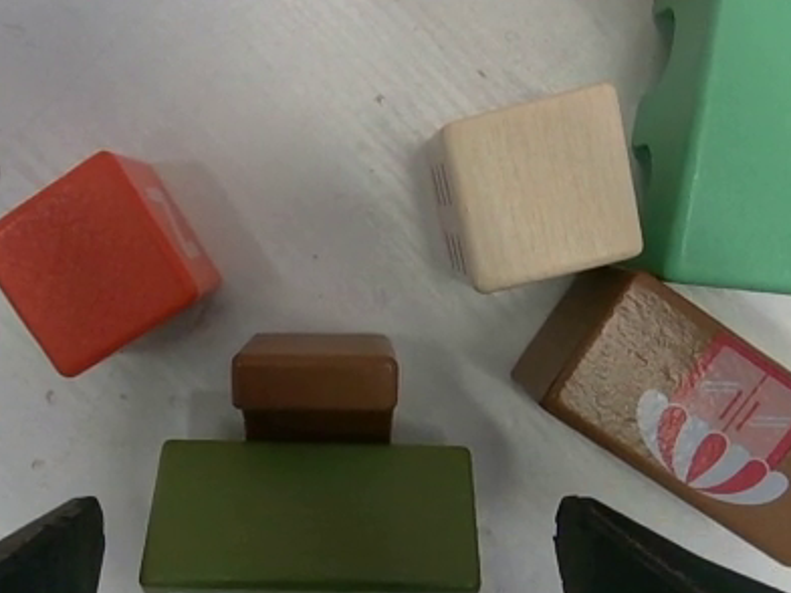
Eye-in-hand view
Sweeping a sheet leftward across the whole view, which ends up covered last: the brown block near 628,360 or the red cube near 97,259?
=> the red cube
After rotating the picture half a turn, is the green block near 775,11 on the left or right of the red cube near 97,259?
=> left
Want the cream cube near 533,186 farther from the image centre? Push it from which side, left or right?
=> left
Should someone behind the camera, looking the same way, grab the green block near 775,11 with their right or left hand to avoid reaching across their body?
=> right
